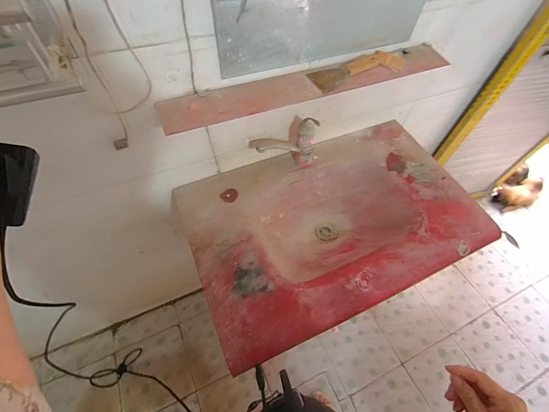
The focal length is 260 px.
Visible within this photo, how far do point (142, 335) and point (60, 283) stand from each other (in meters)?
0.429

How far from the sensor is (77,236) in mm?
1113

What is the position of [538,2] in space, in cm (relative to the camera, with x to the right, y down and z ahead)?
(78.7, -60.6, 78.9)

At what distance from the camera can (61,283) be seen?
41.30 inches

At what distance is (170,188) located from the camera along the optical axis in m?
0.748

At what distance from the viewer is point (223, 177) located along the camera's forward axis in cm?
77.1

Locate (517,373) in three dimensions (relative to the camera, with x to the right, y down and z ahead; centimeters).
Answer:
(113.1, 78.1, 123.2)

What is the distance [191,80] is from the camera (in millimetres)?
536

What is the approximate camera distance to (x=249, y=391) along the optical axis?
1.122m

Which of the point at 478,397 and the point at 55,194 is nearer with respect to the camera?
the point at 478,397

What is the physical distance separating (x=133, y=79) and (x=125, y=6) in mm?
110

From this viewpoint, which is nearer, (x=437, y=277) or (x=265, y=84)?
(x=265, y=84)

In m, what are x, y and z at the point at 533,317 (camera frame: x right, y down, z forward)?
(1.342, 0.575, 1.371)

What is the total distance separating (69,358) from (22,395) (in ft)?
4.431

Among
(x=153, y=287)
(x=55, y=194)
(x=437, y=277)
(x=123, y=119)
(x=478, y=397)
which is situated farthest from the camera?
(x=437, y=277)

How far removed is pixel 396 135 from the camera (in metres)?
0.900

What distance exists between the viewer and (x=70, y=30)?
0.408 metres

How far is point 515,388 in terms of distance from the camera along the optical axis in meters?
1.204

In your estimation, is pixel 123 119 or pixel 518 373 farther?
pixel 518 373

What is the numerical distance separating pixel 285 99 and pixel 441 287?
142.0 cm

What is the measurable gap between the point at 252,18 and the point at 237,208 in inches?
17.00

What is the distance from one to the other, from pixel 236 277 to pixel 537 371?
5.160ft

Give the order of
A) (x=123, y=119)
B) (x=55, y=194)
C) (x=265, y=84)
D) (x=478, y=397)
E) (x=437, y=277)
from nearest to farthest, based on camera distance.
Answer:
(x=478, y=397), (x=123, y=119), (x=265, y=84), (x=55, y=194), (x=437, y=277)
